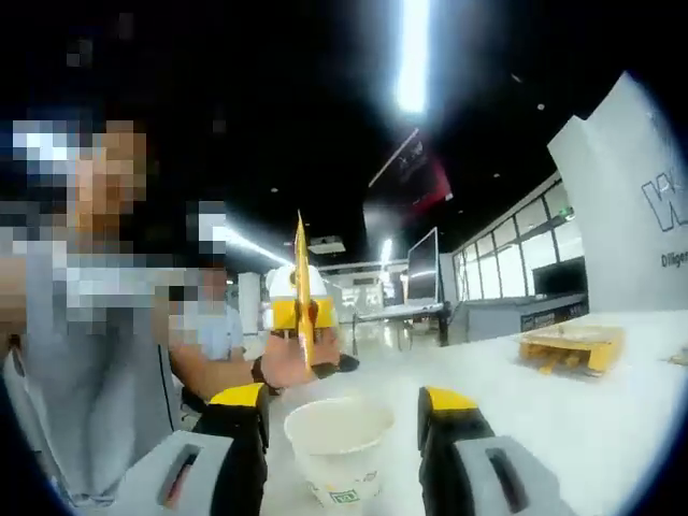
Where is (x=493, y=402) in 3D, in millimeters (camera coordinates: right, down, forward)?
(203, 168, 230)

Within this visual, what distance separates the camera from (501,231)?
4.06 metres

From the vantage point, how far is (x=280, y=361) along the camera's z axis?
0.952 feet

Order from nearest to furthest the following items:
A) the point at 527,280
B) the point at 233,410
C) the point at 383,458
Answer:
the point at 233,410 < the point at 383,458 < the point at 527,280

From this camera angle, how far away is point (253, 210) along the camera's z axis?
3267 millimetres

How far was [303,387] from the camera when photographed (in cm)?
42.2

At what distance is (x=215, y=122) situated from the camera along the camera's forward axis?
1565 millimetres

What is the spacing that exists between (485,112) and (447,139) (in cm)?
60.5

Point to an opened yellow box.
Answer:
(570, 346)

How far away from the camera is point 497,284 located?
425.5 cm

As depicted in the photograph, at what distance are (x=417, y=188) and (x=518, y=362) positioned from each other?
0.62 m

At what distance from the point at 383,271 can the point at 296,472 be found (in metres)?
4.78

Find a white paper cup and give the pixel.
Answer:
(339,441)

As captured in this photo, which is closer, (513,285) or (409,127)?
(409,127)

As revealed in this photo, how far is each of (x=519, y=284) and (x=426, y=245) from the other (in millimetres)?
4113

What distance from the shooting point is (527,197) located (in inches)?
115.61

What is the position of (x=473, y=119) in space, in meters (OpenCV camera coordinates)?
(1.388, -1.735, 1.727)

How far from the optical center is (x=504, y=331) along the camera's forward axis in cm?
180.7

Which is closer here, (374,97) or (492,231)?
(374,97)

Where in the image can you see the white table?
(559, 419)
